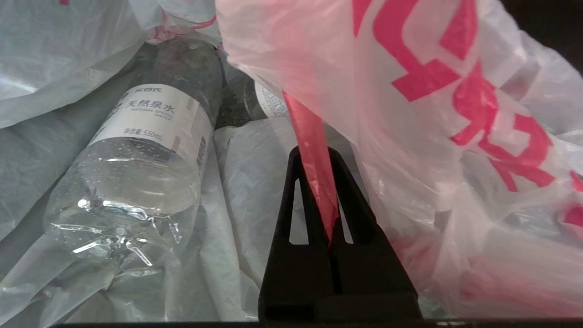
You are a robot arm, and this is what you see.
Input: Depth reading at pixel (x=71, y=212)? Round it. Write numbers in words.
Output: Twelve centimetres
